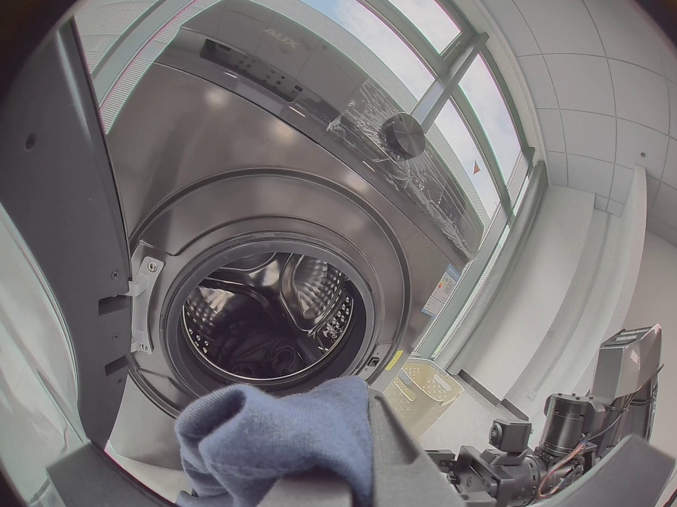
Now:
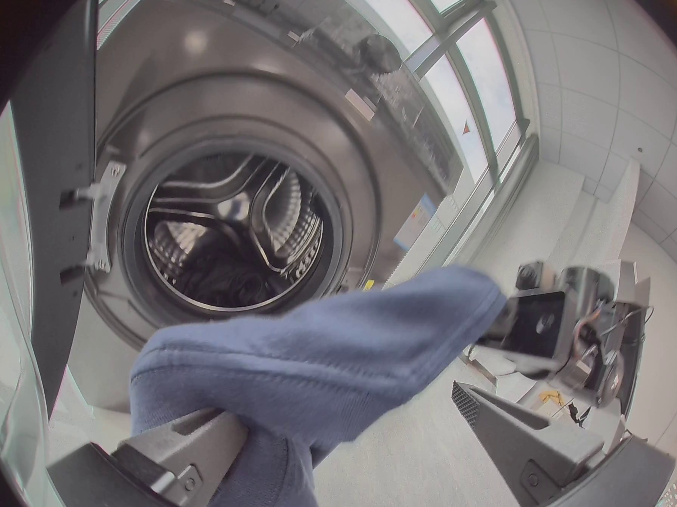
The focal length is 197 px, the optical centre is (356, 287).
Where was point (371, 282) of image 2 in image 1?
[399, 353]
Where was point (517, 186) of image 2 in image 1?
[530, 216]
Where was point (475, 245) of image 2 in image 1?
[497, 281]
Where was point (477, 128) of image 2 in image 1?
[486, 165]
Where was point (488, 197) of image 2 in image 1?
[503, 232]
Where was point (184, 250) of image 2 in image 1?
[215, 310]
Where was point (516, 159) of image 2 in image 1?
[526, 190]
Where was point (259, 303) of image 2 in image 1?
[293, 373]
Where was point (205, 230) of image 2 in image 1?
[236, 294]
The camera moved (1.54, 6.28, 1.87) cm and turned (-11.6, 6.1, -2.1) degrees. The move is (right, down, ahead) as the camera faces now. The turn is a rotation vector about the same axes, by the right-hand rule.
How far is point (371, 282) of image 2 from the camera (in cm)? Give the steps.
Match in image 1: (399, 353)
Lens distortion: small
Corrected for the turn = (399, 353) rotated by (11.6, -6.1, 2.1) degrees = (374, 311)
Disparity in y = 311 - 282 = 29 px
Pixels from centre = 311 - 287 = 24 px
Depth = (focal length × move down - pixels from centre × move ahead) / disparity = (197 × 6.28 - 24 × 1.87) / 29 = (1237.16 - 44.88) / 29 = 1192.28 / 29 = 41.1 cm
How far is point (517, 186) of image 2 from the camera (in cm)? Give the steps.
Match in image 1: (530, 216)
Lens distortion: too large to triangulate
Depth ≈ 176.5 cm
